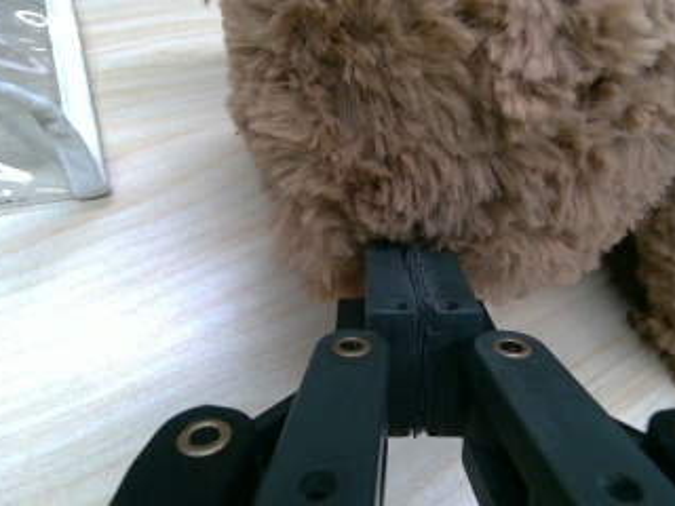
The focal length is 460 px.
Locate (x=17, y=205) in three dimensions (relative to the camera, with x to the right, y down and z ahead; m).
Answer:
(-0.106, -0.016, 0.158)

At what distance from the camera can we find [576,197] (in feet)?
0.308

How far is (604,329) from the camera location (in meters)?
0.169

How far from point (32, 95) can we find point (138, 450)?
10.6 cm

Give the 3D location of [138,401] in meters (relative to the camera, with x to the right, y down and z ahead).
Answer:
(-0.056, 0.042, 0.131)

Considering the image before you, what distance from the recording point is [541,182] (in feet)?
0.304

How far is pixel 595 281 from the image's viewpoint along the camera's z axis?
180 mm

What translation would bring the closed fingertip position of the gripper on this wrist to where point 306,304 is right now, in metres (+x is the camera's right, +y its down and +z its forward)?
(-0.026, 0.010, 0.042)

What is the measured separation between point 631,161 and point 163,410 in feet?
0.434

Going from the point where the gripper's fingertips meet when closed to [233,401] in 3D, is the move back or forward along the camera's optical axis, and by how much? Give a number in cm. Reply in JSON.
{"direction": "forward", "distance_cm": 2.2}

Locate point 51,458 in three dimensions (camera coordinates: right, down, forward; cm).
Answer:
(-7.3, 5.3, 12.1)

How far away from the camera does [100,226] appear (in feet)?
0.521

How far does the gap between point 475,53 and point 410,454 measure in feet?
0.358

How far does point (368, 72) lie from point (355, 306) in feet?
0.153

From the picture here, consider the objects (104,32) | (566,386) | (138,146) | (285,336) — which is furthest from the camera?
(104,32)

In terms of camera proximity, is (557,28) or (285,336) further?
(285,336)

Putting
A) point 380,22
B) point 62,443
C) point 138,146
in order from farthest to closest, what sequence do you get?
point 138,146, point 62,443, point 380,22

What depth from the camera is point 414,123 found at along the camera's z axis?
90mm

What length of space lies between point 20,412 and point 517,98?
0.471 feet

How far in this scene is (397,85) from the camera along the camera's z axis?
8.7 cm

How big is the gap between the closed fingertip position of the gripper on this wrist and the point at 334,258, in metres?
0.018

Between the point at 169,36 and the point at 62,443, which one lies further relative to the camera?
the point at 169,36

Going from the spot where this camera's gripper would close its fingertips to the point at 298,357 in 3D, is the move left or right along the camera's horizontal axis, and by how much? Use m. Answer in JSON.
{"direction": "left", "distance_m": 0.028}

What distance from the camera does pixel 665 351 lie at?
16.5 centimetres

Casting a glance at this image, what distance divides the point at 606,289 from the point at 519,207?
11.1cm

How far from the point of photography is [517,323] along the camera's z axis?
0.537ft

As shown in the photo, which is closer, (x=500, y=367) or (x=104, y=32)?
(x=500, y=367)
